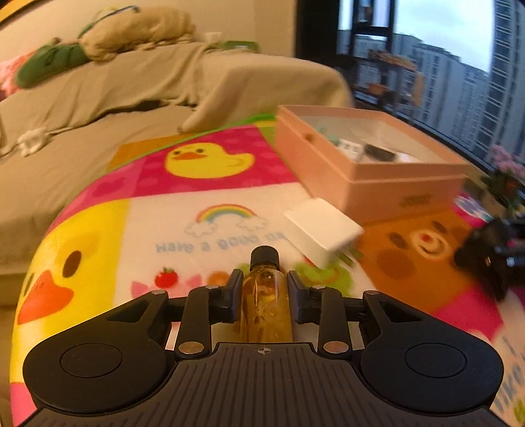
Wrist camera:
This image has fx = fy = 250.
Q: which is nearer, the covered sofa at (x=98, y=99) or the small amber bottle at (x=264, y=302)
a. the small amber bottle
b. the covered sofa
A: a
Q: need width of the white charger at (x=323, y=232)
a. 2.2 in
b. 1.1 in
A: a
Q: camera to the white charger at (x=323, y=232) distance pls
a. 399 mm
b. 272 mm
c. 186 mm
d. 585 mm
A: c
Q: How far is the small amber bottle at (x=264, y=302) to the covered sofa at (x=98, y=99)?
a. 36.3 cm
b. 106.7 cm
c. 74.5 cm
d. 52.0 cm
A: b
